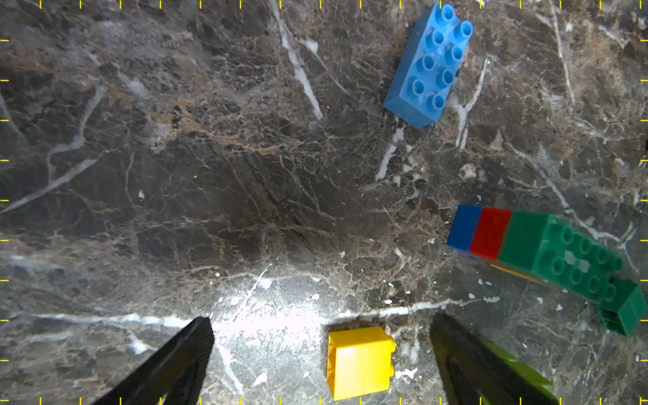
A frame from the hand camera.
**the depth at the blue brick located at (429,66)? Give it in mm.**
139 mm.

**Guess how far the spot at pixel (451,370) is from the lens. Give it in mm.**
83 mm.

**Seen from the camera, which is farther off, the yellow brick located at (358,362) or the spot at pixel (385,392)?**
The spot at pixel (385,392).

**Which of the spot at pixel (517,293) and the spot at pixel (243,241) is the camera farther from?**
The spot at pixel (517,293).

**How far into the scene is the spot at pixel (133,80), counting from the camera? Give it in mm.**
117 mm.

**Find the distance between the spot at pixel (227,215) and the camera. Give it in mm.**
132 mm.

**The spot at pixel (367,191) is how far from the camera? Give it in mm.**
155 mm.

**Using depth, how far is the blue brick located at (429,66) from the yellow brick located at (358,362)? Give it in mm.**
177 mm.

